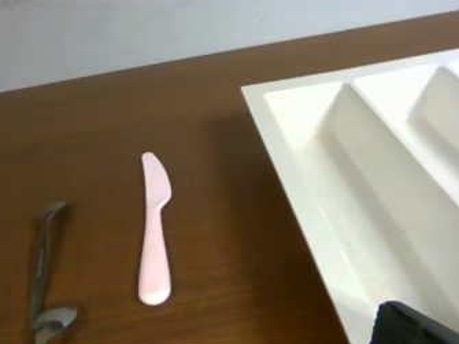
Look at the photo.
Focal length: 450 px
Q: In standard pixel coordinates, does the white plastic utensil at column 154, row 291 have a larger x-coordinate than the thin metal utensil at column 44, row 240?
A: Yes
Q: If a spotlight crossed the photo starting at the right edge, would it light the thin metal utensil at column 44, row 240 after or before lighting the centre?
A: After
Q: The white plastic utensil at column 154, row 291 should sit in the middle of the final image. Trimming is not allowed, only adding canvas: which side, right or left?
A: Left
